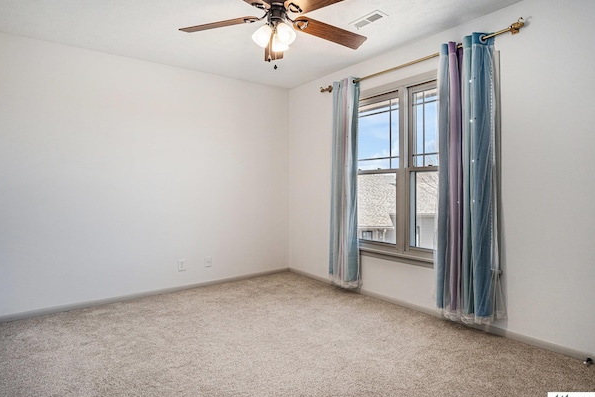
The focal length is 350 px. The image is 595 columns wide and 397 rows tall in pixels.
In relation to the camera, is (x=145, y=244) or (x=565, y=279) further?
(x=145, y=244)

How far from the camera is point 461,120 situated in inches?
116

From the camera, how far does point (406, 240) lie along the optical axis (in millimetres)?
3583

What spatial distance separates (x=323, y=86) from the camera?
4529 mm

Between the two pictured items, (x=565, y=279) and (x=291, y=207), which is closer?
(x=565, y=279)

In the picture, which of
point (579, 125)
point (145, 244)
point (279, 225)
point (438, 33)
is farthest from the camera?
point (279, 225)

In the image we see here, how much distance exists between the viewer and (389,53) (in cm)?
371

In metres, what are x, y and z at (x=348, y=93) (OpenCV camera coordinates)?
(0.58, -1.20, 4.02)

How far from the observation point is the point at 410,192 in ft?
11.7

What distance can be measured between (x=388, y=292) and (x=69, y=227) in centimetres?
330

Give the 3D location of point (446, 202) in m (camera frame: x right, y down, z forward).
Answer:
(1.30, 0.04, 3.08)

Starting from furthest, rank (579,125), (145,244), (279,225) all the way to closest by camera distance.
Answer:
(279,225) → (145,244) → (579,125)

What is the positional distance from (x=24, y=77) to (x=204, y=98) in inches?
69.2

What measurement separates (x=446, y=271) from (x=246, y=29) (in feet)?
9.09

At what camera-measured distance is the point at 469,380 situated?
217 centimetres

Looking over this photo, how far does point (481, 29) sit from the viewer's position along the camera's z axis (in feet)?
9.58

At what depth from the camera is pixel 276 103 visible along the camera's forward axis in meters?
5.05

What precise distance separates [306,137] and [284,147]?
17.1 inches

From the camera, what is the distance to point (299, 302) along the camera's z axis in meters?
3.73

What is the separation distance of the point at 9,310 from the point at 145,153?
75.2 inches

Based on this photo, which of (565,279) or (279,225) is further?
(279,225)

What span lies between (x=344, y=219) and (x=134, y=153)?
244 centimetres

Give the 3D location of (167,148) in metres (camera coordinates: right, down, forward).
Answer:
(-1.51, -0.58, 4.10)
